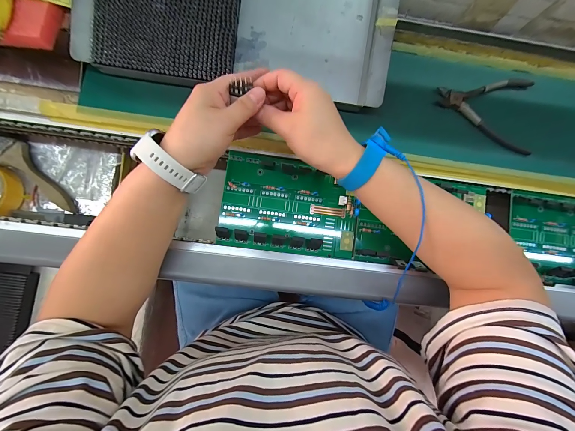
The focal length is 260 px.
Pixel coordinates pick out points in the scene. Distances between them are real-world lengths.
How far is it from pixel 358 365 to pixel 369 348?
0.066 ft

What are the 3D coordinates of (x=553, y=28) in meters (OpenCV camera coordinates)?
(0.460, -0.324, 0.449)

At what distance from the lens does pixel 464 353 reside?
226 mm

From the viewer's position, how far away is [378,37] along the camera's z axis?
32.3cm

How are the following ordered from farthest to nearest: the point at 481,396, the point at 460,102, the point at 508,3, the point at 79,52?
1. the point at 508,3
2. the point at 460,102
3. the point at 79,52
4. the point at 481,396

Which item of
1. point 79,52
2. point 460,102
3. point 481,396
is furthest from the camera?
point 460,102

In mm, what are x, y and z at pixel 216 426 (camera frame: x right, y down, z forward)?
(-52, 154, 188)

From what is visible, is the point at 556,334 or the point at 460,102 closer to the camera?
the point at 556,334

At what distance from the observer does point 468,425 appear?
0.188 metres

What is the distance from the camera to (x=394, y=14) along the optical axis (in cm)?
32.1

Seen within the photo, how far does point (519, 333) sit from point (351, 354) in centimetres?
14.7

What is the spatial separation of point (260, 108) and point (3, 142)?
0.414 m

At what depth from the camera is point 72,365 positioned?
21.5 cm

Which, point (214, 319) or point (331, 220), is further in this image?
point (214, 319)

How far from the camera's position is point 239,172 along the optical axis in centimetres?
34.4

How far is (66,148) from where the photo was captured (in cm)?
39.7

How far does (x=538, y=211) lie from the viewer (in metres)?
0.371

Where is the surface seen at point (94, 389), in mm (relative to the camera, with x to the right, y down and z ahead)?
(-159, 143, 212)

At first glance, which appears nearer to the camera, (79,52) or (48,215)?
(79,52)

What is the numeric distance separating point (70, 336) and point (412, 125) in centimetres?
48.0

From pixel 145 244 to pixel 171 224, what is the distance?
0.031 m

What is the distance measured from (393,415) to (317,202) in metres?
0.232

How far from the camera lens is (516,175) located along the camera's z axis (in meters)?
0.345
